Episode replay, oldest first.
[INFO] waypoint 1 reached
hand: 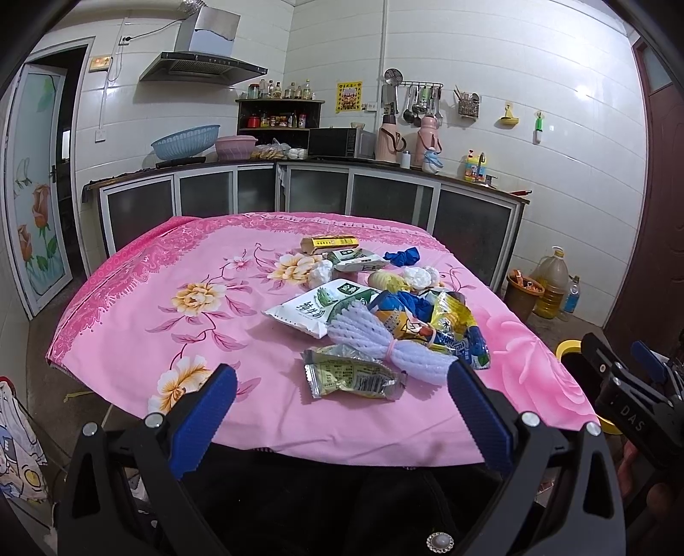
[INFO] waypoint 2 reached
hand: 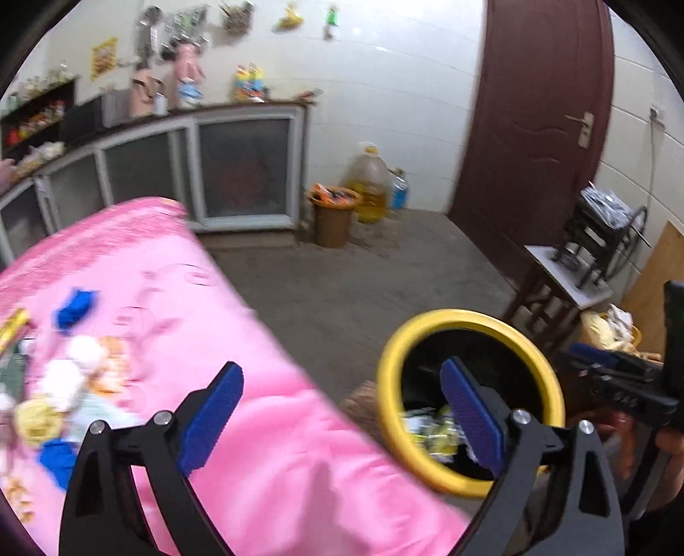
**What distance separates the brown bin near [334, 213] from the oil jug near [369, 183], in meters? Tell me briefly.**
Close to 0.45 m.

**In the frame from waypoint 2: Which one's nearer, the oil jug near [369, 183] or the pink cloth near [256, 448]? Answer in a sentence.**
The pink cloth is closest.

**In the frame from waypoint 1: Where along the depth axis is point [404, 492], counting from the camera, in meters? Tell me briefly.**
Close to 0.17 m.

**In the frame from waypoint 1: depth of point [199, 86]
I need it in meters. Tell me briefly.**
Roughly 1.45 m from the viewpoint.

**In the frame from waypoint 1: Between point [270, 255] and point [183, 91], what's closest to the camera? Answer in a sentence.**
Point [270, 255] is nearer.

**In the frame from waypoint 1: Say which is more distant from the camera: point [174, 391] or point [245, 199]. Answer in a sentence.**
Point [245, 199] is the farther one.

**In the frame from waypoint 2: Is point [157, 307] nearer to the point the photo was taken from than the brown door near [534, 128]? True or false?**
True.

